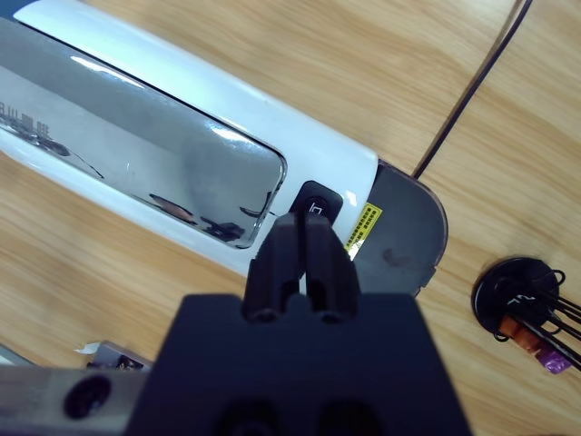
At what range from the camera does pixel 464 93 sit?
307mm

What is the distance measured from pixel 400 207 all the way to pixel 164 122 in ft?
0.45

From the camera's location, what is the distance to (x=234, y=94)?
12.4 cm

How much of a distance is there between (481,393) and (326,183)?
44.8 cm

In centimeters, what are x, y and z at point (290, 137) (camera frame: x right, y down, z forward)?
(-0.3, -4.1, 12.0)

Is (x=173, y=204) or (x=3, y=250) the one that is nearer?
(x=173, y=204)

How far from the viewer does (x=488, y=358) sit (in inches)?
14.69

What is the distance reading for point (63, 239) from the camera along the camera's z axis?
0.37 metres

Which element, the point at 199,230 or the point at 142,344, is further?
the point at 142,344

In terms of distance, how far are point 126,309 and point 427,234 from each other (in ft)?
1.33

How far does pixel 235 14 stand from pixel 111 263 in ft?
1.16

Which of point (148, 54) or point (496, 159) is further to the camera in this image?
point (496, 159)

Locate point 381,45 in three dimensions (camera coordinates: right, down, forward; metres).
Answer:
(0.095, -0.209, 0.302)

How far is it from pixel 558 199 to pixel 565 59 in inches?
6.38

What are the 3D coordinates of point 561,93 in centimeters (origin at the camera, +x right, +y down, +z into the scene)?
(30.7, -16.0, 30.1)

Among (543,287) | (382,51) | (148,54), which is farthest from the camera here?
(543,287)

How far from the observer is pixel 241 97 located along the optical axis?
12.4 cm

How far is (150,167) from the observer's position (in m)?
0.13

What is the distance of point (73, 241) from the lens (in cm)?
36.9

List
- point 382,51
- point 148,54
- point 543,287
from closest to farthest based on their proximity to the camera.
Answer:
point 148,54 < point 382,51 < point 543,287

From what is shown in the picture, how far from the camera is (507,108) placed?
308mm

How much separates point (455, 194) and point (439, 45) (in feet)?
0.56

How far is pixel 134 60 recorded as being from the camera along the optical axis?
11.9cm
